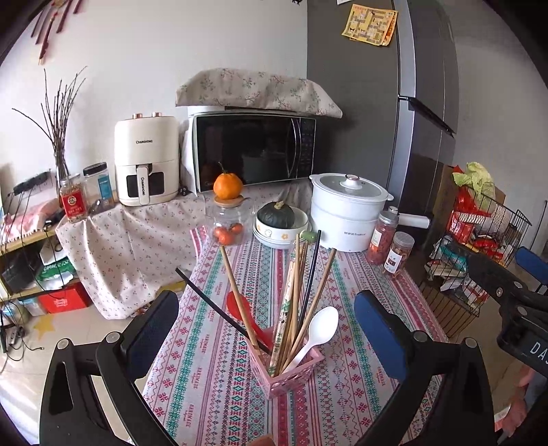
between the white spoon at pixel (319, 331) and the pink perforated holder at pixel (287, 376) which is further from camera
The white spoon is further away.

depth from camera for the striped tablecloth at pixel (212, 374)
About 28.4cm.

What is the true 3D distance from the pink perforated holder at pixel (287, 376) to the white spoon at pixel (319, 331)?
Just about 7.2cm.

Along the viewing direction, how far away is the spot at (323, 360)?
It's about 31.3cm away.

